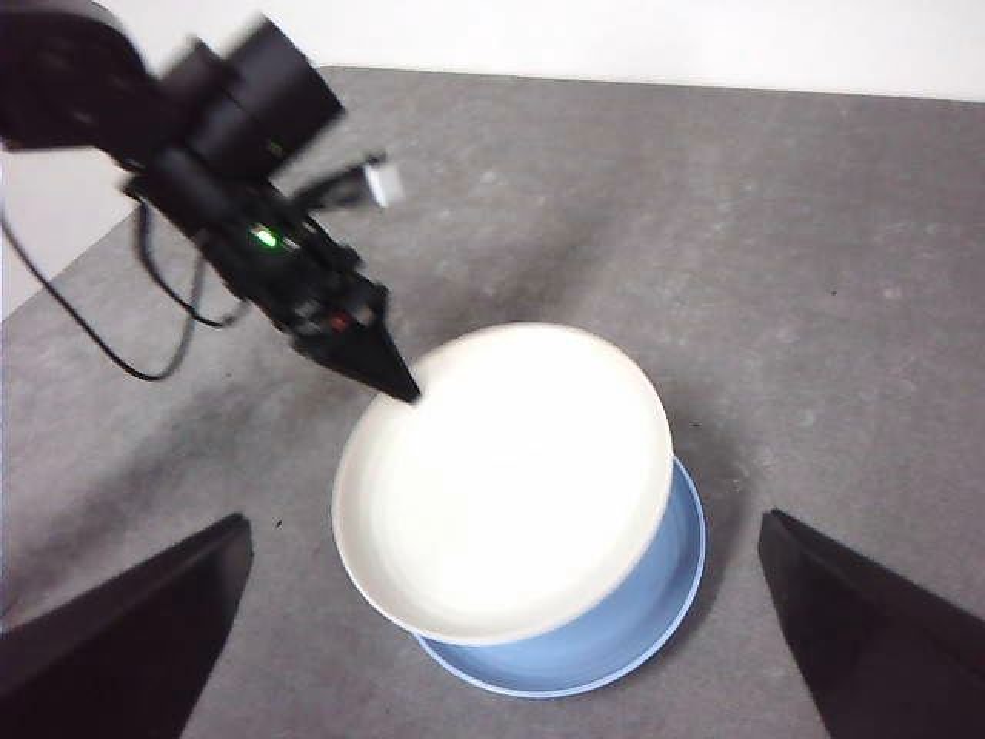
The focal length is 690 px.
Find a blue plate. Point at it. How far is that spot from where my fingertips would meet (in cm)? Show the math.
Where the fingertips would meet: at (510, 533), depth ≈ 12.3 cm
Blue plate: at (677, 593), depth ≈ 40.6 cm
Forward = object depth - fingertip depth = 40.6 - 12.3 = 28.3 cm
Right of the fingertips ≈ 10.0 cm
Down from the fingertips ≈ 10.2 cm
Distance = √(forward² + right² + down²) = √(28.3² + 10.0² + 10.2²) = 31.7 cm
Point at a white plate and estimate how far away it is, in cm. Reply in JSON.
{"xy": [500, 478], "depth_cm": 39.9}
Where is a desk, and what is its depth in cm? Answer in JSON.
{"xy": [799, 279], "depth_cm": 56.4}
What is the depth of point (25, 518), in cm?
56.4
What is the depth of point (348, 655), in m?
0.437
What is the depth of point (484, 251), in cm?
66.9
